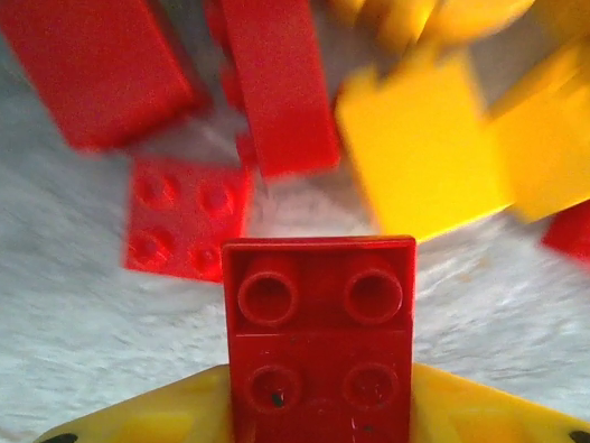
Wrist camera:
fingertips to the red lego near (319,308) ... 27 millimetres
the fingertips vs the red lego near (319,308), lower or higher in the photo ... lower
